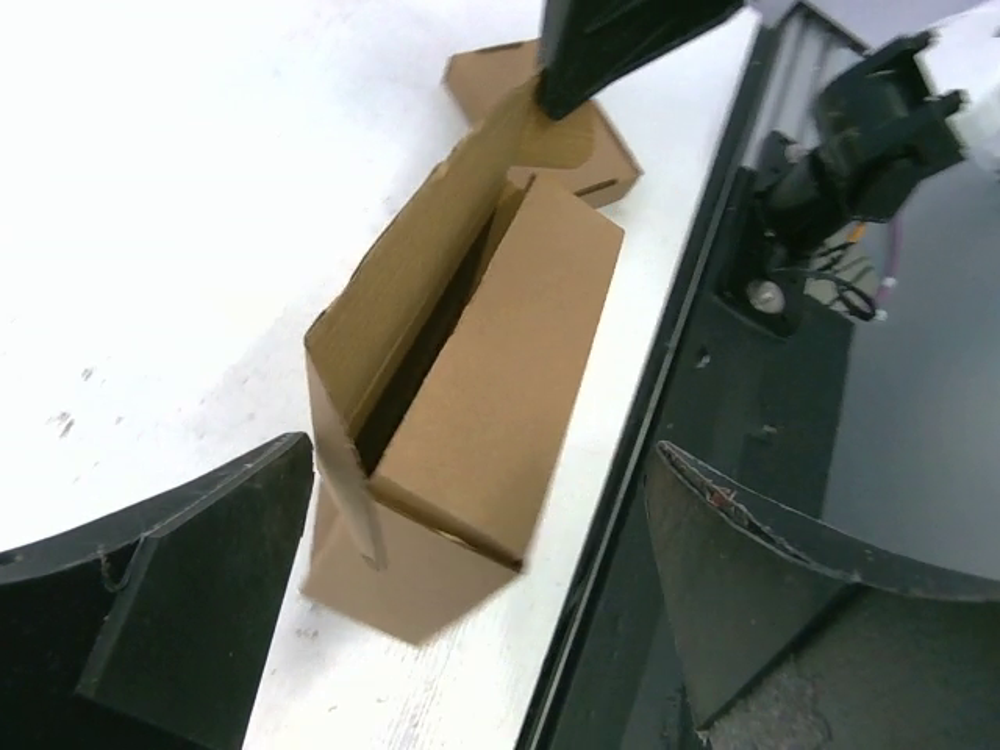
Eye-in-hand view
Would the gripper still be short of the box at pixel (480, 77) after advancing 0.2 m in the direction it points? Return a boolean.
True
